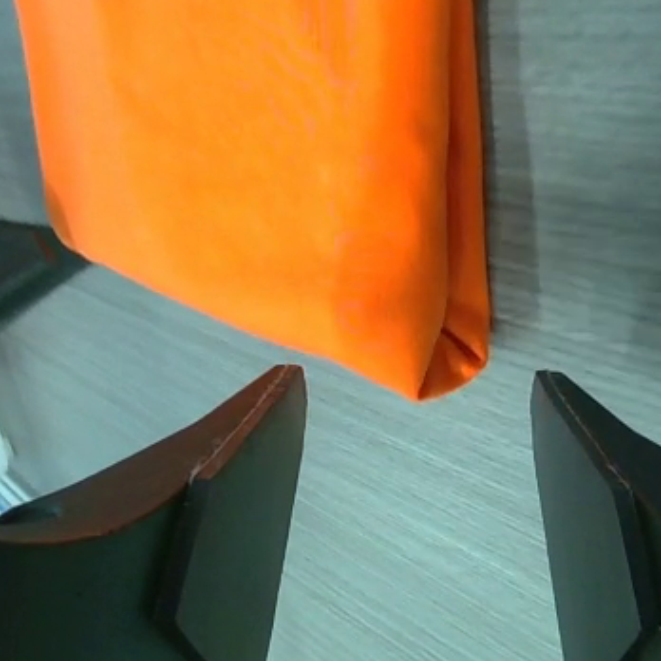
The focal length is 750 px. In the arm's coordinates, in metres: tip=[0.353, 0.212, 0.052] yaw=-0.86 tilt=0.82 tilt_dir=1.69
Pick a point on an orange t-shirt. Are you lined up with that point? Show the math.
Orange t-shirt: at (255, 84)
Going straight down, the gripper lands at: (523, 317)
Offset right in the picture ≈ -0.070 m
Offset up in the picture ≈ 0.048 m
Picture right, in the arm's axes = (cos(yaw), sin(yaw)) = (cos(-0.86), sin(-0.86)) = (0.652, -0.758)
Picture up, in the arm's axes = (-sin(yaw), cos(yaw)) = (0.758, 0.652)
Move = offset right × picture right + offset up × picture up = -0.070 × (0.652, -0.758) + 0.048 × (0.758, 0.652) = (-0.009, 0.084) m
Goal = tip + move = (0.353, 0.212) + (-0.009, 0.084) = (0.344, 0.296) m
Distance to move = √((-0.009)² + 0.084²) = 0.084 m
Lined up (within 0.02 m)? 0.084 ≥ 0.02, so no
